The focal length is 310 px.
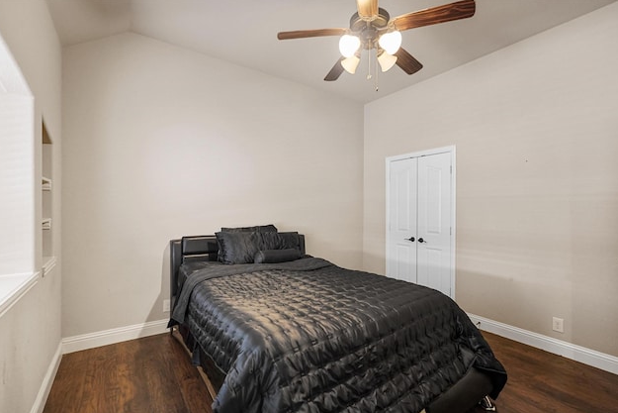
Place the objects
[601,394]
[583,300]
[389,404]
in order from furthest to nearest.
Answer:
[583,300]
[601,394]
[389,404]

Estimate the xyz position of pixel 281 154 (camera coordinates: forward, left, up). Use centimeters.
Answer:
(404, 37, 68)

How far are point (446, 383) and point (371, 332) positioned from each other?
601mm

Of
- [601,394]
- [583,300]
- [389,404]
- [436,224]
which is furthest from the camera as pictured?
[436,224]

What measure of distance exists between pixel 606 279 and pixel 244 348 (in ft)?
9.72

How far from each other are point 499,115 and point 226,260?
3.19 m

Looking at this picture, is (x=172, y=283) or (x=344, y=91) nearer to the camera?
(x=172, y=283)

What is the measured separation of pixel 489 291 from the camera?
3295 mm

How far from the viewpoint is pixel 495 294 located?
10.7 feet

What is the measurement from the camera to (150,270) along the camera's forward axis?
122 inches

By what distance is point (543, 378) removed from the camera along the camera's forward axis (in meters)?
2.34

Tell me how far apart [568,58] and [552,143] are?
0.74 m

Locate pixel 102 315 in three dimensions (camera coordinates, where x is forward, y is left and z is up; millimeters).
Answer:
(2873, 1944, -1022)

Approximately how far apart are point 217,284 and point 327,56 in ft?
8.85

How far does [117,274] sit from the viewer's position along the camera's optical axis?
2953 millimetres

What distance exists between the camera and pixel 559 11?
2599mm

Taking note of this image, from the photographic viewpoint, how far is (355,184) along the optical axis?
4.78 meters

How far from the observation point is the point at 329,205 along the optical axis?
14.8 ft

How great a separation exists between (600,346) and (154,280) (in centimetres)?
404

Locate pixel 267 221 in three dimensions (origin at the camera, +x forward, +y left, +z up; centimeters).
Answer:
(390, 53, -19)

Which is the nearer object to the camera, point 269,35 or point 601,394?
point 601,394

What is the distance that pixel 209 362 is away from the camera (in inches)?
74.3

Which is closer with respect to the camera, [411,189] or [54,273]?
[54,273]
